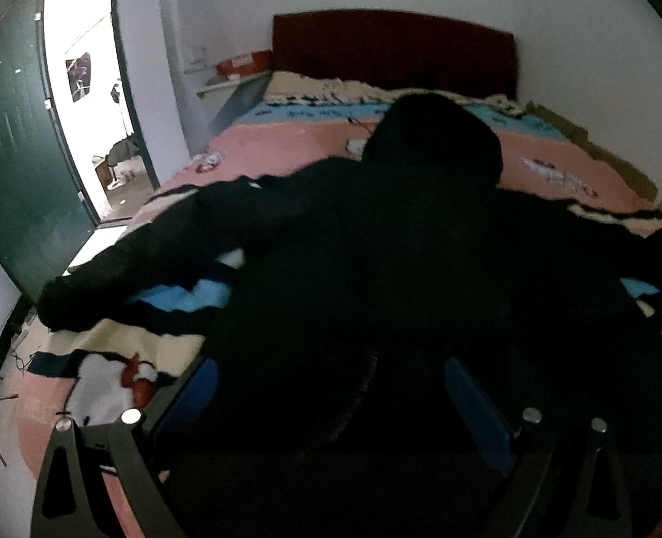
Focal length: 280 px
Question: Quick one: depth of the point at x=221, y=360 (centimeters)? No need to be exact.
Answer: 19 cm

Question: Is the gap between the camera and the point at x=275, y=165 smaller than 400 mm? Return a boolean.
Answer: false

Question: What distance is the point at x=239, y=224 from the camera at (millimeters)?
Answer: 311 mm

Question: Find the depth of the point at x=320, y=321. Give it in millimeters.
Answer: 209 mm

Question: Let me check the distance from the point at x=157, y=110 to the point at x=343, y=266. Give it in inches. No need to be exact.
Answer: 50 in

